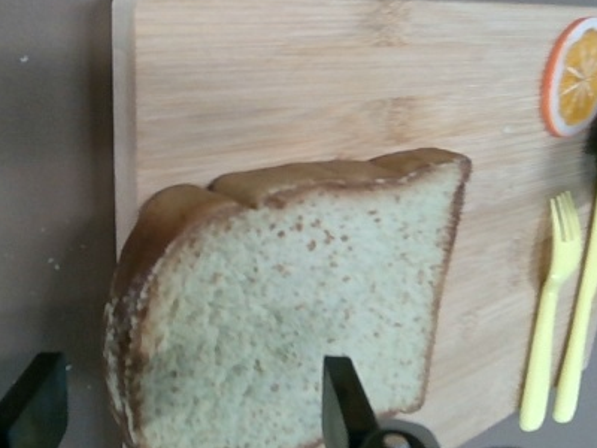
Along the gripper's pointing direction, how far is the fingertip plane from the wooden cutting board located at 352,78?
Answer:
roughly 5.1 cm
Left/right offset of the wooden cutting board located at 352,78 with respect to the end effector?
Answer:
right 5.2 cm
